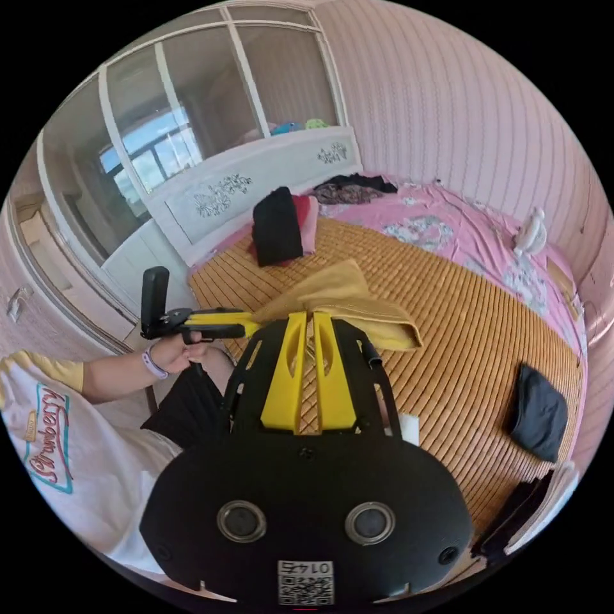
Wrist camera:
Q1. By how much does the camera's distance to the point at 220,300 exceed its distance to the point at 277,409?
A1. Measured from the camera, the point at 220,300 sits behind the point at 277,409 by 58.6 centimetres.

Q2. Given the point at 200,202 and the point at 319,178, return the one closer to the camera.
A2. Between the point at 200,202 and the point at 319,178, the one closer to the camera is the point at 200,202.

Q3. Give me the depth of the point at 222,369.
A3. Looking through the camera, the point at 222,369 is about 45.7 centimetres away.

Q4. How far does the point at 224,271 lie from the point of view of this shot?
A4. In this image, the depth of the point at 224,271 is roughly 76.4 centimetres.

